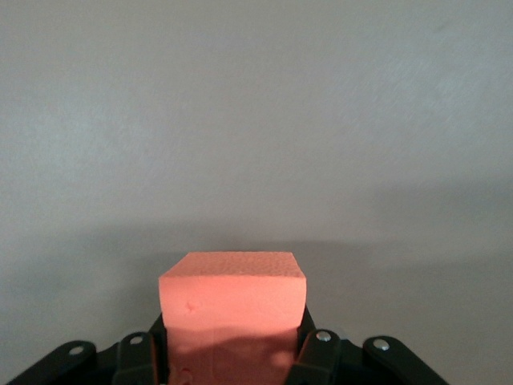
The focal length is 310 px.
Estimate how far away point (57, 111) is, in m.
0.252
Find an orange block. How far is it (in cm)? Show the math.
Pixel: (232, 305)
Opposite edges: (163, 318), (301, 318)
Apparent size = 301 - 163 = 138 px
Physical size ≈ 5.4 cm
Distance = focal length * physical size / apparent size = 310 * 5.4 / 138 = 12.1 cm
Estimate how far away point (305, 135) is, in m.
0.238
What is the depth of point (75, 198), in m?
0.258
